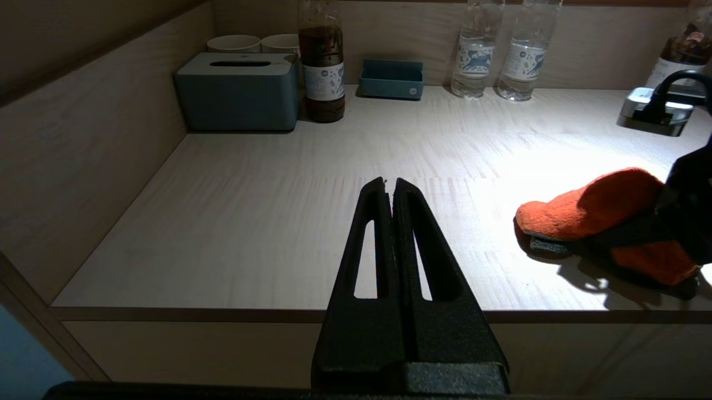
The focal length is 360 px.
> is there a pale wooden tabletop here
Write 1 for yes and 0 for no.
1
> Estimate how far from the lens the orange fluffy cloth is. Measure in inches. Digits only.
13.1
